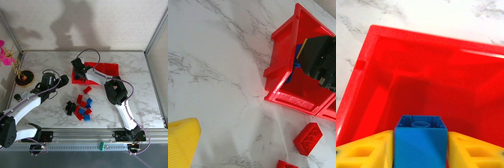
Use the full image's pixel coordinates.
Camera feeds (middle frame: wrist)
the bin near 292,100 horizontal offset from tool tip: right: 4.2 centimetres
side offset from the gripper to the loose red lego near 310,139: right: 8.5 centimetres
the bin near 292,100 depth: 24.6 centimetres
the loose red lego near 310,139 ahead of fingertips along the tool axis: 11.9 centimetres
